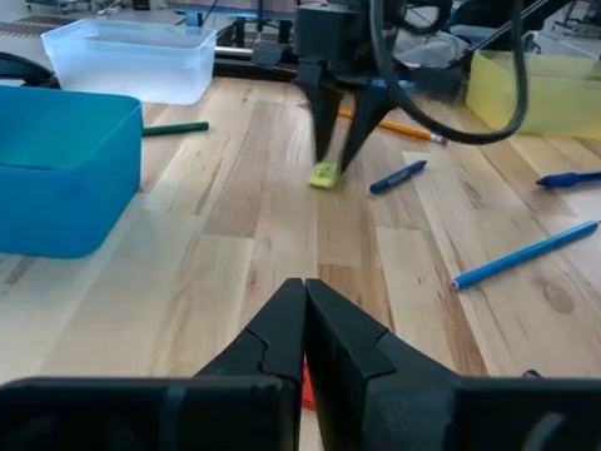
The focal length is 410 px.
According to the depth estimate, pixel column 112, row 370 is 7.6 in from the camera.
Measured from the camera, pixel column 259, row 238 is 11.4 in away.
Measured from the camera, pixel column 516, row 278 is 11.1 in away.
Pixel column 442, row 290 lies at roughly 10.4 in from the camera.
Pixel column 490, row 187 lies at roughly 15.2 in from the camera.
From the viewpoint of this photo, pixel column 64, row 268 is 9.6 in away.
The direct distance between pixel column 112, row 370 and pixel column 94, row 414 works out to 7.3 in.
